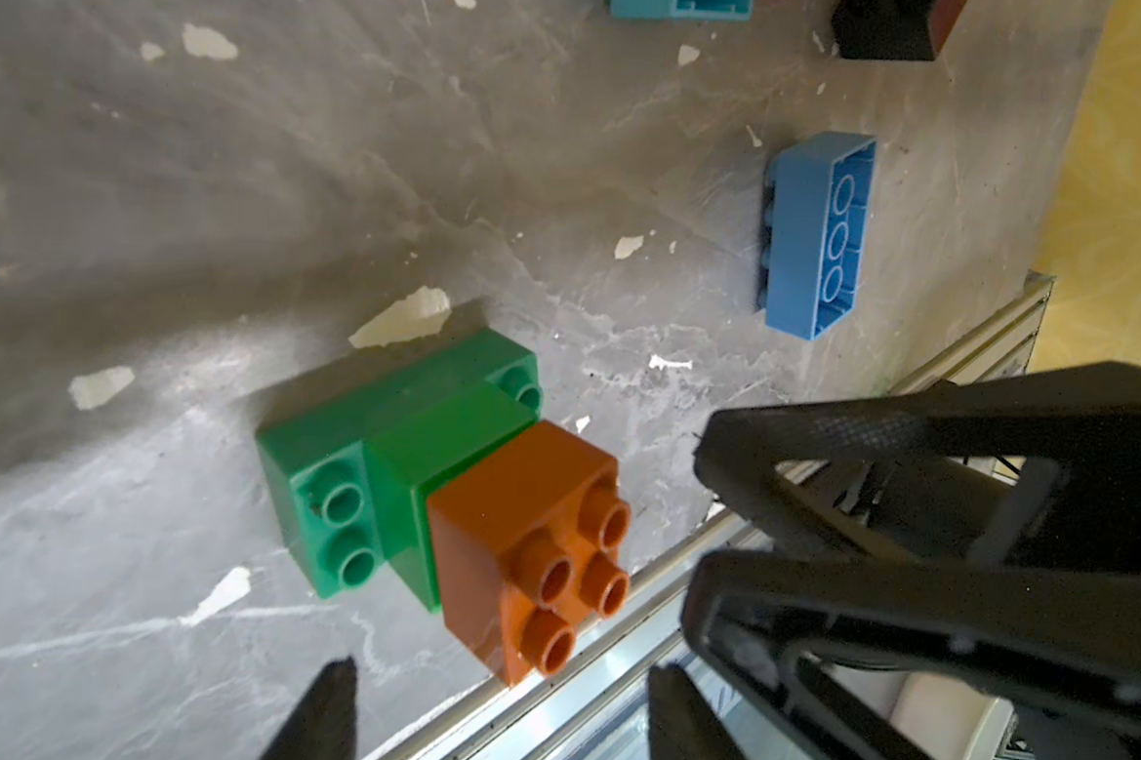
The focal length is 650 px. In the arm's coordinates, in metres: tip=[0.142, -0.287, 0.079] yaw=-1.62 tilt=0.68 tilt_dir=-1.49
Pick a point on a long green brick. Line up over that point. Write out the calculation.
Long green brick: pixel (315, 463)
Spot straight below the gripper: (340, 526)
Offset right in the picture ~ -0.002 m
Offset up in the picture ~ 0.013 m
Picture right, in the arm's axes = (cos(yaw), sin(yaw)) = (cos(-1.62), sin(-1.62)) = (-0.049, -0.999)
Picture up, in the arm's axes = (-sin(yaw), cos(yaw)) = (0.999, -0.049)
Move = offset right * picture right + offset up * picture up = -0.002 * (-0.049, -0.999) + 0.013 * (0.999, -0.049) = (0.013, 0.001) m
New position = tip + move = (0.142, -0.287) + (0.013, 0.001) = (0.155, -0.286) m
Length of the move = sqrt(0.013**2 + 0.001**2) = 0.013 m
Lined up before the move (within 0.02 m)? 0.013 < 0.02, so yes
